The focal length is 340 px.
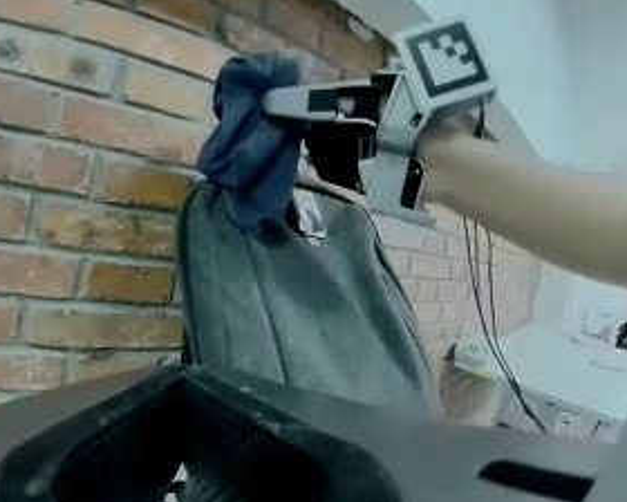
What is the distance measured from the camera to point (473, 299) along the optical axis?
1.165 metres

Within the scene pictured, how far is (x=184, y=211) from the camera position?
312mm

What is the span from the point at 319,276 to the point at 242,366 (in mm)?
144

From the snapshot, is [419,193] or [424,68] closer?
[424,68]

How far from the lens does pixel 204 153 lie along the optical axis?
31.0 centimetres

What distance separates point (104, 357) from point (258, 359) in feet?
0.740

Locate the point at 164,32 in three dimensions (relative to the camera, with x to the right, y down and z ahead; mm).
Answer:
(-160, -264, 325)

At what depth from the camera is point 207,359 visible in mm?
246

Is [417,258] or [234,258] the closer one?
[234,258]

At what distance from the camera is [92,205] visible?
302 mm

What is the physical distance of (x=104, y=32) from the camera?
0.894 feet

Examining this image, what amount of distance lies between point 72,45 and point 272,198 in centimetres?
27.3

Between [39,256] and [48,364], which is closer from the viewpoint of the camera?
[39,256]

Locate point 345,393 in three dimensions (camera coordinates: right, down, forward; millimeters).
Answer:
(29, 110, 272)

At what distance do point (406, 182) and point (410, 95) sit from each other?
70 mm

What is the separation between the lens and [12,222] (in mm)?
242

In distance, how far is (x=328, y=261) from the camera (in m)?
0.393

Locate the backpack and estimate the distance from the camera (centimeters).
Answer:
(314,299), 33.0 centimeters

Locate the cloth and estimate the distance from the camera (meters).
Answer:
(251, 137), 0.302 meters
